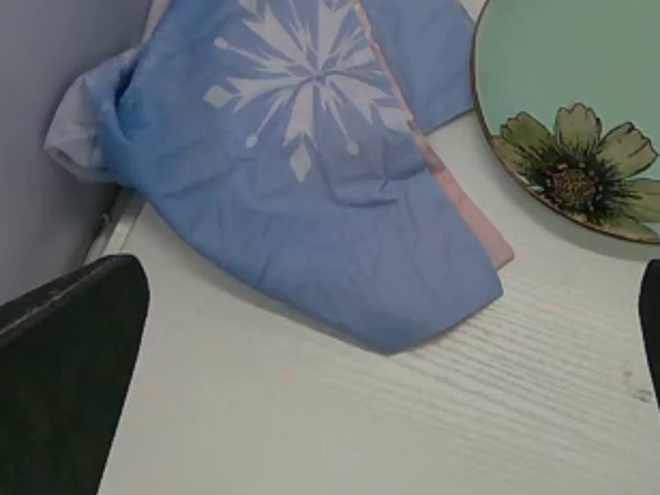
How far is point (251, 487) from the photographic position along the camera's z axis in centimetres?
42.8

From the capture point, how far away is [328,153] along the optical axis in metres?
0.46

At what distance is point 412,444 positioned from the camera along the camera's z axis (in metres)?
0.42

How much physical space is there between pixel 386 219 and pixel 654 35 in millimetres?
191

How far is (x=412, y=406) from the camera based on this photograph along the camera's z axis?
1.398 ft

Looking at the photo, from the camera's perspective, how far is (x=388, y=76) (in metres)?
0.46

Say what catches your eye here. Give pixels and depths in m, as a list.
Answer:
- pale green round flowered plate [650,78]: 0.455 m

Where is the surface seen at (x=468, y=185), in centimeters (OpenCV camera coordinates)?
(7.6, -3.4, 45.5)

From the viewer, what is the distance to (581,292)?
42.8 centimetres

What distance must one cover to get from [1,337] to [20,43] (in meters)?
0.33

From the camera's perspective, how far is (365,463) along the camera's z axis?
0.42 m

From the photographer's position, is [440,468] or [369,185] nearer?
[440,468]

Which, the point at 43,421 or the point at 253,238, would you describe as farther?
the point at 253,238

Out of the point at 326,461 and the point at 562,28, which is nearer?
the point at 326,461

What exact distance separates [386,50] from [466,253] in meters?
0.13

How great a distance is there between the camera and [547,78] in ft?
1.52

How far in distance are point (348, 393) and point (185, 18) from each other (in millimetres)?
215

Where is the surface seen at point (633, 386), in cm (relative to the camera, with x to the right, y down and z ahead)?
(15.2, 7.0, 41.1)
